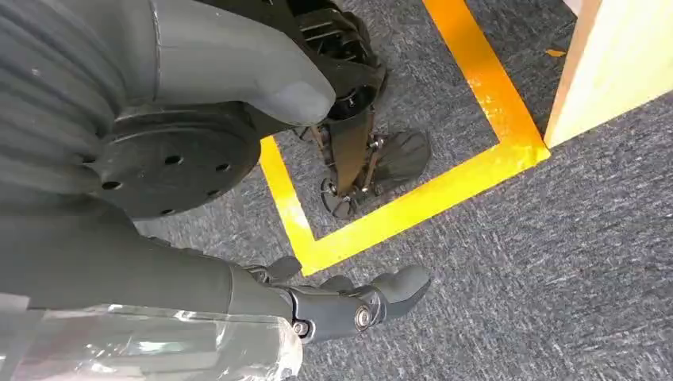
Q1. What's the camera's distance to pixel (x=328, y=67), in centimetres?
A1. 24.6 cm.

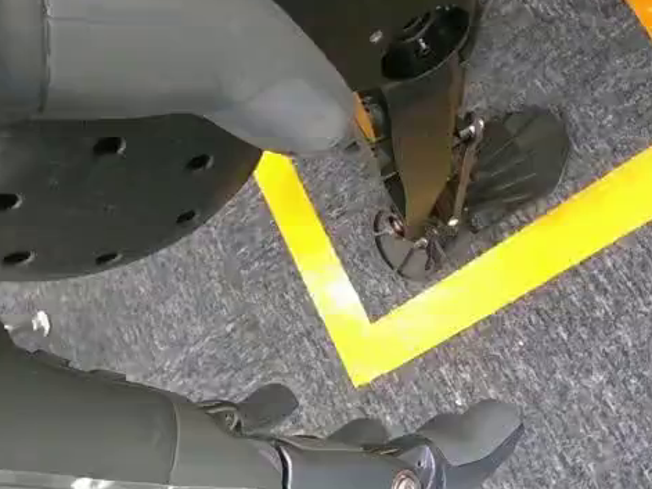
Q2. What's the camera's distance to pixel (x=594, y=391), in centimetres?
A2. 56.7 cm.

